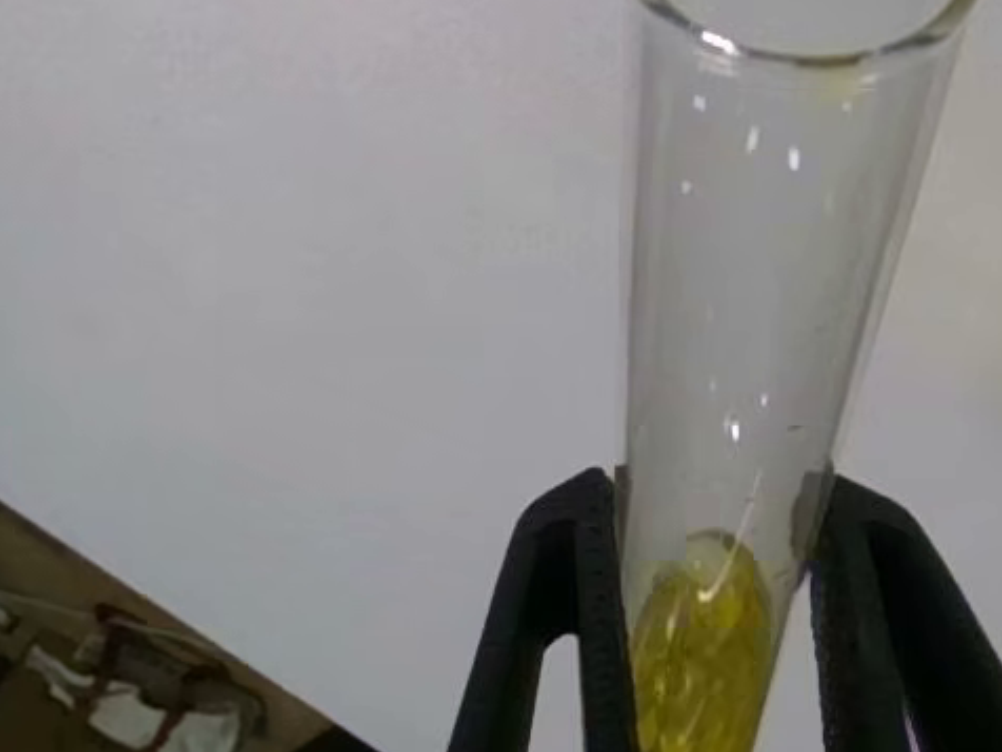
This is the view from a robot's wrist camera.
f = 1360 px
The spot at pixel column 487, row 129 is 0 mm above the table.
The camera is 197 mm above the table.
